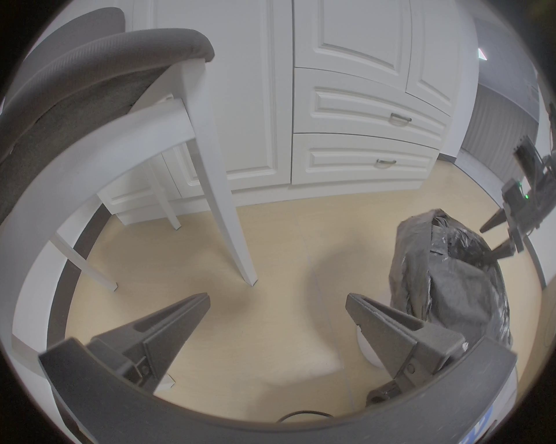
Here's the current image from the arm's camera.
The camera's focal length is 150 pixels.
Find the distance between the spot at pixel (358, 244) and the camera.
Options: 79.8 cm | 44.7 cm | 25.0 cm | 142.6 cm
44.7 cm
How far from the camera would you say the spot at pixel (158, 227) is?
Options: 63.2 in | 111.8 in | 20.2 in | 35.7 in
20.2 in
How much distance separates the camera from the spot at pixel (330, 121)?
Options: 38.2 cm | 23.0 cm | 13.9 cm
38.2 cm
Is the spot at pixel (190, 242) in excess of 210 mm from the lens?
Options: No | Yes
Yes
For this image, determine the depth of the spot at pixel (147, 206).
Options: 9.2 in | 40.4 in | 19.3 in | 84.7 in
19.3 in
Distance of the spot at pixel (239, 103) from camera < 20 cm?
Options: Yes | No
No
